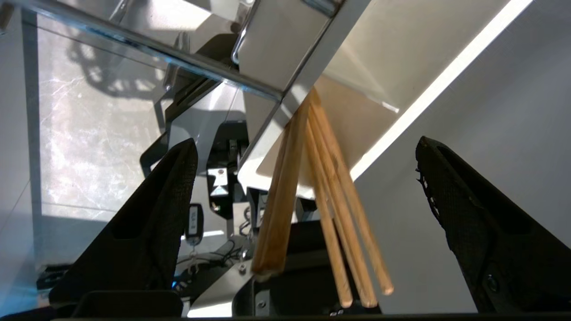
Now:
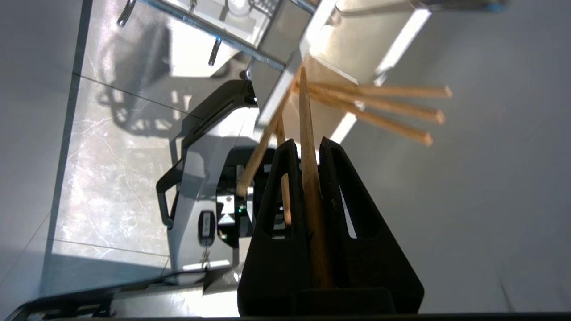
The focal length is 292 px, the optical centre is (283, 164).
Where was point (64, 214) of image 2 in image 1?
[47, 178]
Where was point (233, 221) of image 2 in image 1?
[226, 192]
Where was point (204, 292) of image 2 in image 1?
[192, 304]
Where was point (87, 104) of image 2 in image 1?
[51, 61]
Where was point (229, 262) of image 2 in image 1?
[223, 232]
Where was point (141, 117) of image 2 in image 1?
[118, 77]
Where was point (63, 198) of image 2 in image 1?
[43, 163]
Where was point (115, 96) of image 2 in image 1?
[85, 52]
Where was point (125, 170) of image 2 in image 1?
[107, 134]
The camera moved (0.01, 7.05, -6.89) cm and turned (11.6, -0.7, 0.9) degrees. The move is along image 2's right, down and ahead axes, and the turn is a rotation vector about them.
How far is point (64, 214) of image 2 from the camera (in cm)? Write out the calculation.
In image 1: (47, 178)
Lens distortion: small
Without the rotation = (47, 178) rotated by (-11.6, 0.7, -0.9) degrees = (46, 242)
Shift in y = 242 - 214 = 28 px
Pixels from centre = 242 - 164 = 78 px
Depth = (focal length * move down - pixels from centre * move ahead) / shift = (292 * 7.05 - 78 * (-6.89)) / 28 = (2058.6 - (-537.42)) / 28 = 2596.02 / 28 = 92.7 cm
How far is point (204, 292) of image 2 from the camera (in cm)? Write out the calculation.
In image 1: (192, 304)
Lens distortion: small
Without the rotation = (192, 304) rotated by (-11.6, 0.7, -0.9) degrees = (187, 387)
Shift in y = 387 - 292 = 95 px
Pixels from centre = 387 - 164 = 223 px
Depth = (focal length * move down - pixels from centre * move ahead) / shift = (292 * 7.05 - 223 * (-6.89)) / 95 = (2058.6 - (-1536.47)) / 95 = 3595.07 / 95 = 37.8 cm
